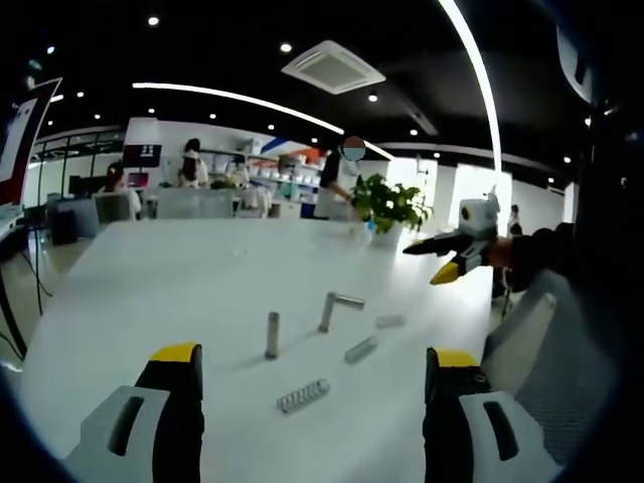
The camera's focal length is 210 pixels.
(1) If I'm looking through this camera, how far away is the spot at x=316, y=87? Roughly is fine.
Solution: Around 2.8 m.
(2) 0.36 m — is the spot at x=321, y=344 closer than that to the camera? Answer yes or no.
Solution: Yes.
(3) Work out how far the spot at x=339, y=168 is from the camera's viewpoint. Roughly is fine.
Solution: Around 1.7 m.
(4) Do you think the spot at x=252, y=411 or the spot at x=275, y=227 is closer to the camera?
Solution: The spot at x=252, y=411.
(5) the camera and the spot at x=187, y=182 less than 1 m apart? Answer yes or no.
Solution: No.
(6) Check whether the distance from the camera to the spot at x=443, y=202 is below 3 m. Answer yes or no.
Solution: No.
